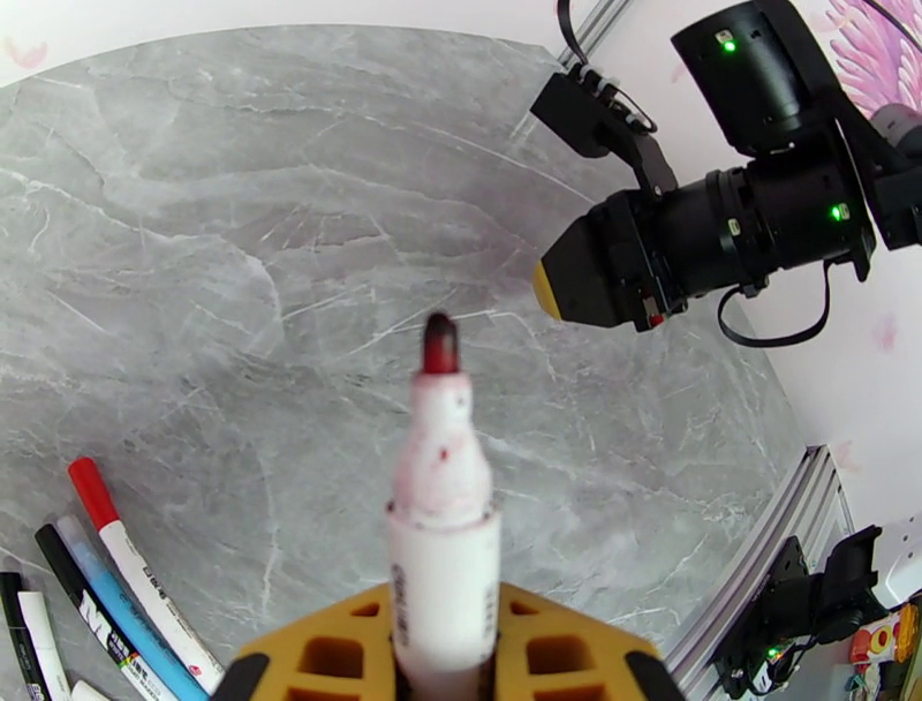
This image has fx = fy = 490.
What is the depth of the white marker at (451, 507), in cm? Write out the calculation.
Actual size ≈ 1.3 cm
Edges: (388, 507), (494, 507)
Size in the image = 494 - 388 = 106 px
Distance from the camera = focal length · actual size / size in the image = 490 · 1.3 / 106 = 6.0 cm
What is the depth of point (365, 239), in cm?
33.5
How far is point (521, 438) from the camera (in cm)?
32.0
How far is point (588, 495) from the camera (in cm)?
32.4
